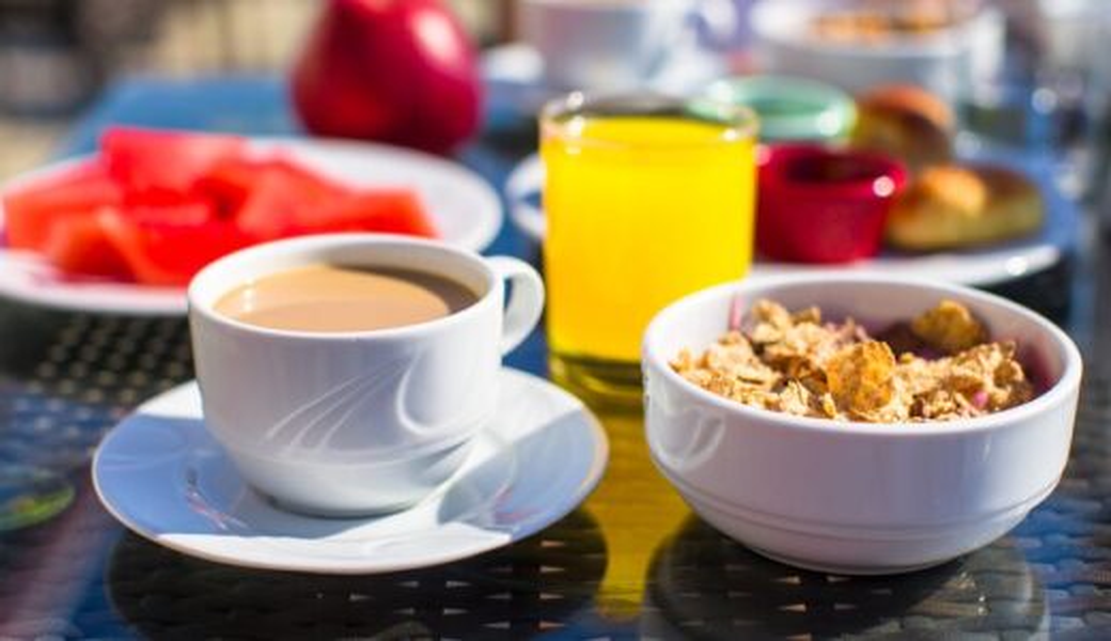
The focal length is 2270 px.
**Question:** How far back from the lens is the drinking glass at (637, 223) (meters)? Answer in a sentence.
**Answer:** Relative to the camera, the drinking glass at (637, 223) sits at a depth of 0.810 meters.

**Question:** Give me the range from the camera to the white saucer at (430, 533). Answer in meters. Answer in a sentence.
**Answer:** The white saucer at (430, 533) lies at roughly 0.681 meters from the camera.

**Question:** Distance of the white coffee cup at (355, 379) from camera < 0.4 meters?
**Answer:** no

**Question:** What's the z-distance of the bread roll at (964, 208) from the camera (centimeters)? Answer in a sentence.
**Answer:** Seen from the camera, the bread roll at (964, 208) lies at a depth of 90.2 centimeters.

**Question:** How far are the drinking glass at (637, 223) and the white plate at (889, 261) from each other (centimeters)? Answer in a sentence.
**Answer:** Going straight from the drinking glass at (637, 223) to the white plate at (889, 261) covers 14.0 centimeters.

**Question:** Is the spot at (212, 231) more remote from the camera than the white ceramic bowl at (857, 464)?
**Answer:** yes

